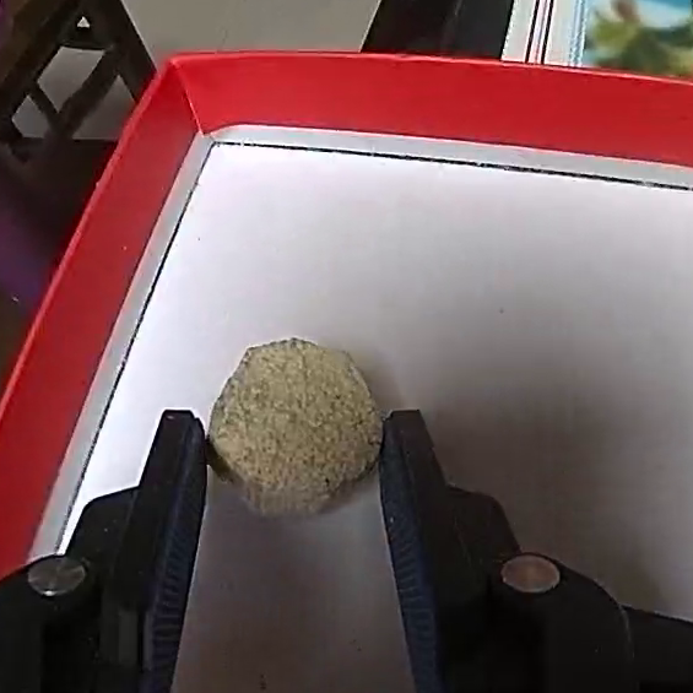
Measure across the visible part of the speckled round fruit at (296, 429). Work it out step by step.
Actual size ~ 2.9 cm
Edge pixels: (267, 514), (325, 347)
Size in the image = sqrt((325 - 267)**2 + (514 - 347)**2) = 177 px
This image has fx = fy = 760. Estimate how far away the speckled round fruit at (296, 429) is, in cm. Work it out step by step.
Depth = focal length * actual size / size in the image = 760 * 2.9 / 177 = 12.5 cm
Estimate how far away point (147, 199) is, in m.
0.158
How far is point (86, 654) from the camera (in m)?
0.071
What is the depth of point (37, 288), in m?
0.464
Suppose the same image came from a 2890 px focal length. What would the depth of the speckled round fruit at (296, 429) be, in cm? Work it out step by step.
Depth = focal length * actual size / size in the image = 2890 * 2.9 / 177 = 47.4 cm
